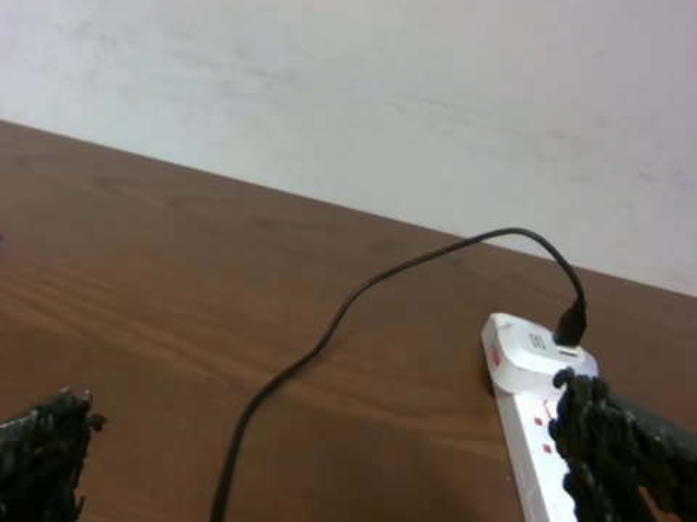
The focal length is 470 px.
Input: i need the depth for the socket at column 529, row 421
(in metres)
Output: 0.322 m.
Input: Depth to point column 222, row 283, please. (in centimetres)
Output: 41.4 cm.
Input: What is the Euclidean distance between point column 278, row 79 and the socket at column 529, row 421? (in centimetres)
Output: 45.7 cm.
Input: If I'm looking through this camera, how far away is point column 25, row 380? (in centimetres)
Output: 28.0 cm.
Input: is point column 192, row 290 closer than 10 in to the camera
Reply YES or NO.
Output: NO.
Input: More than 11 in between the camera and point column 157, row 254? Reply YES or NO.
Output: YES.
